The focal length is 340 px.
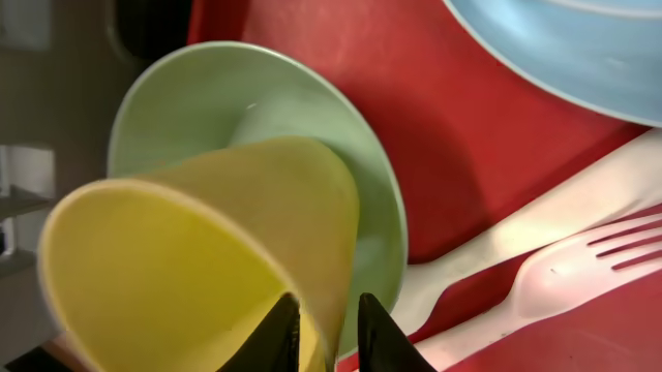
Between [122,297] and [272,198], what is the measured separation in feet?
0.21

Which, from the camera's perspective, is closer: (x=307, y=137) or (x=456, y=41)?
(x=456, y=41)

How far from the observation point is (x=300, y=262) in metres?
0.08

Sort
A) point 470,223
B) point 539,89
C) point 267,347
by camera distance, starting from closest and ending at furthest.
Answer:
point 267,347
point 539,89
point 470,223

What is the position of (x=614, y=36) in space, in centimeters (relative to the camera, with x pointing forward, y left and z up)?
(10.0, -8.6, 4.5)

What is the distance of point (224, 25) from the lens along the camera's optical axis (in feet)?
0.47

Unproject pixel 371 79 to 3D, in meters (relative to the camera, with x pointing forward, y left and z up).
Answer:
(0.132, -0.017, 0.042)

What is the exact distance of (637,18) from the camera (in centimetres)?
9.8

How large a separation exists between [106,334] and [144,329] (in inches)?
0.41

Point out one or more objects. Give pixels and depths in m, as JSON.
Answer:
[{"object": "cup", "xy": [207, 238], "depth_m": 0.124}, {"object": "green bowl", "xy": [207, 93], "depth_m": 0.128}]

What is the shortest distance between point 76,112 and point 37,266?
0.08 metres

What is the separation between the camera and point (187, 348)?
0.11 m

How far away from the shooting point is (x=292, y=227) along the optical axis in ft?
0.26

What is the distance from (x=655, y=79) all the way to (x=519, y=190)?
49 mm

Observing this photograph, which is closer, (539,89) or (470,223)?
(539,89)

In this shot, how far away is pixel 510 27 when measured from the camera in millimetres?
103

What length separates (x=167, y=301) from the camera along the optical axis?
4.43 inches

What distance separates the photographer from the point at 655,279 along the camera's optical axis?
116mm
